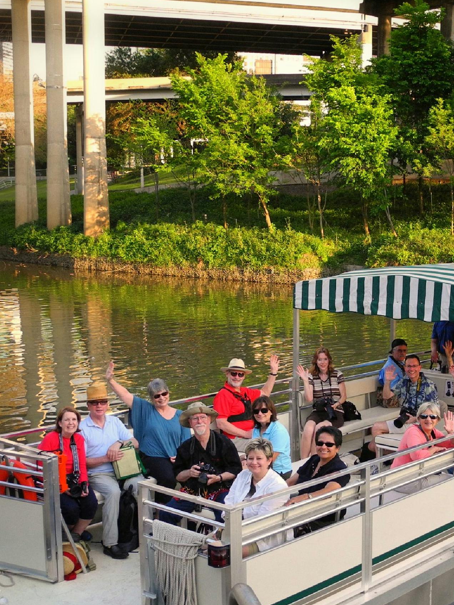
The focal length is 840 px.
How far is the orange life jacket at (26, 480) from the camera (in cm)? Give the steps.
Edges: (16, 459), (33, 501)
Real span ~ 36.7 cm
Span in the image = sqrt((33 - 16)**2 + (501 - 459)**2) = 45 px
Depth = focal length * real span / span in the image = 840 * 36.7 / 45 = 685.1 cm
